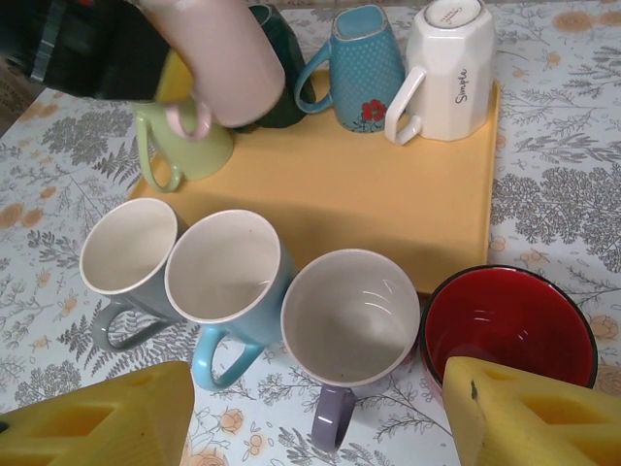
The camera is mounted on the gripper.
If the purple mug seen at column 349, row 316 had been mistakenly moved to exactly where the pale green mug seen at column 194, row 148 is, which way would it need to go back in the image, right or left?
right

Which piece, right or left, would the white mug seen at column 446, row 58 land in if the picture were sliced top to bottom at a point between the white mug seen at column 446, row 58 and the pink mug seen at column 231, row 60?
right

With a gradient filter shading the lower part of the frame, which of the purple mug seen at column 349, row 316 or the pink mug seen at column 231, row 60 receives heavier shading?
the purple mug

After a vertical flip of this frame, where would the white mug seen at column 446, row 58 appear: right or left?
right

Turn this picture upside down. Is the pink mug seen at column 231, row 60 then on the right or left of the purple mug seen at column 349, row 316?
right

